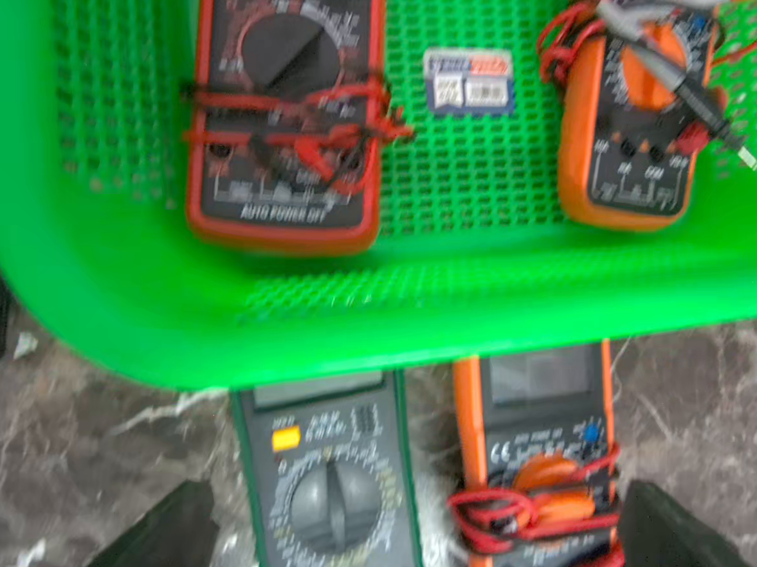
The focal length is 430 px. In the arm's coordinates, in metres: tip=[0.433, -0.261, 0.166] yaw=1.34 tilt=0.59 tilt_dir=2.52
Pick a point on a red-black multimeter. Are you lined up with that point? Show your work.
Red-black multimeter: pixel (286, 69)
Going straight down, the gripper lands at: (352, 386)
Error right in the image ≈ -0.033 m
Error up in the image ≈ 0.138 m
Image right, in the arm's axes = (cos(yaw), sin(yaw)) = (cos(1.34), sin(1.34)) = (0.229, 0.973)
Image up, in the arm's axes = (-sin(yaw), cos(yaw)) = (-0.973, 0.229)
Move = error right × image right + error up × image up = -0.033 × (0.229, 0.973) + 0.138 × (-0.973, 0.229) = (-0.142, -0.001) m
Target = tip + move = (0.433, -0.261) + (-0.142, -0.001) = (0.291, -0.262) m
Distance to move = √((-0.142)² + (-0.001)²) = 0.142 m
Lined up (within 0.02 m)? 0.142 ≥ 0.02, so no
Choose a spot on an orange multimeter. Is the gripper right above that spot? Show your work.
Orange multimeter: pixel (635, 67)
Going straight down, the gripper lands at: (352, 386)
Error right in the image ≈ 0.145 m
Error up in the image ≈ 0.156 m
Image right, in the arm's axes = (cos(yaw), sin(yaw)) = (cos(1.34), sin(1.34)) = (0.229, 0.973)
Image up, in the arm's axes = (-sin(yaw), cos(yaw)) = (-0.973, 0.229)
Move = error right × image right + error up × image up = 0.145 × (0.229, 0.973) + 0.156 × (-0.973, 0.229) = (-0.119, 0.177) m
Target = tip + move = (0.433, -0.261) + (-0.119, 0.177) = (0.314, -0.084) m
Distance to move = √((-0.119)² + 0.177²) = 0.213 m
Lined up (within 0.02 m)? 0.213 ≥ 0.02, so no
